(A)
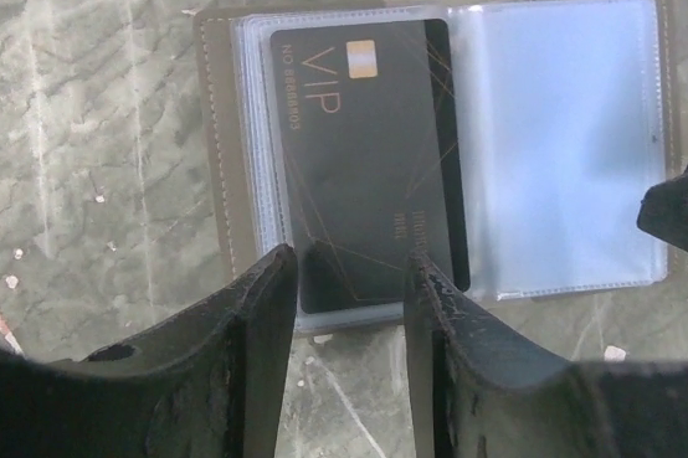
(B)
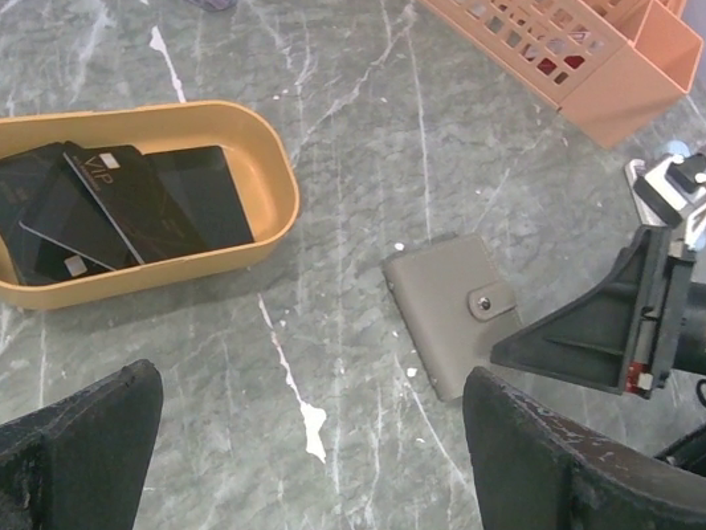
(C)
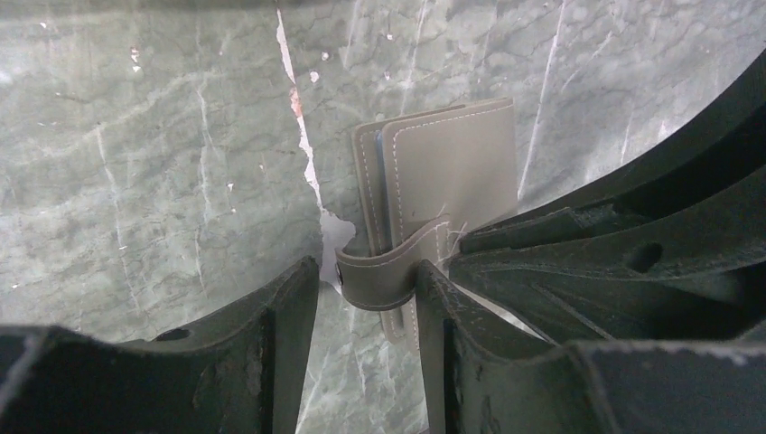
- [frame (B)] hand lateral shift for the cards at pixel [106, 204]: Left by 126 mm.
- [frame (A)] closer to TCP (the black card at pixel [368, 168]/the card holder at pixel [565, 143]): The black card.
